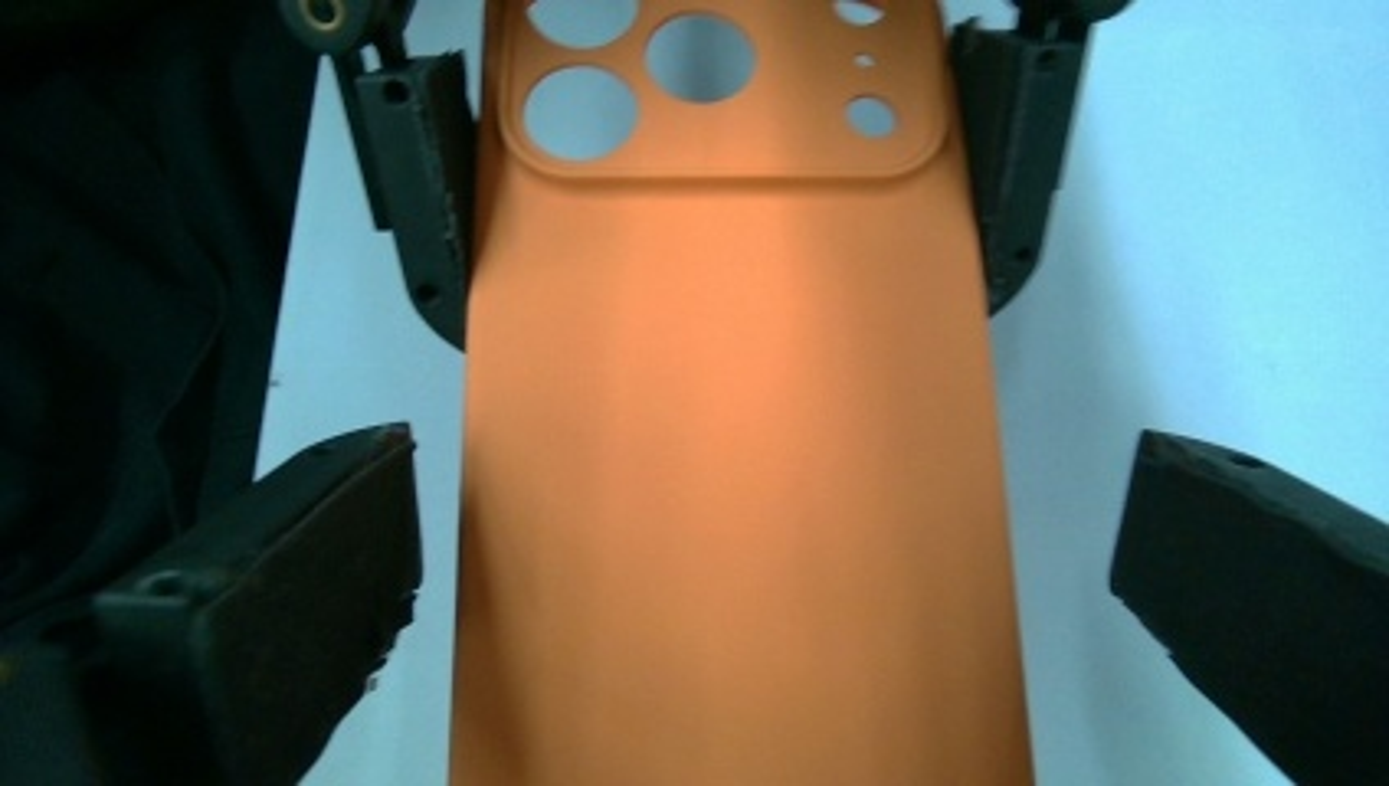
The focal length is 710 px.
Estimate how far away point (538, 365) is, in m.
0.088
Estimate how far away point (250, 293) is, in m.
0.252
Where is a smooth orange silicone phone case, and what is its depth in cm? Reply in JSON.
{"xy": [738, 617], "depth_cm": 8.1}
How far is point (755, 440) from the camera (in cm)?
9.1
